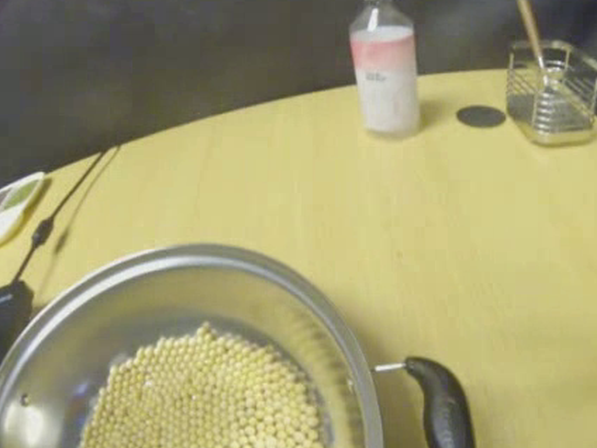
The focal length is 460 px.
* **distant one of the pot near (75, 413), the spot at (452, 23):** The spot at (452, 23)
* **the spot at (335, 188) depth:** 42 cm
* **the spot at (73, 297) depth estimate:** 28 cm
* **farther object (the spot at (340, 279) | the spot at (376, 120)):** The spot at (376, 120)
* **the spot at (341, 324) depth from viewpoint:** 22 cm
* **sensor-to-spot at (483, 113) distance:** 48 cm
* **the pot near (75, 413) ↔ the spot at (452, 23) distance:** 62 cm
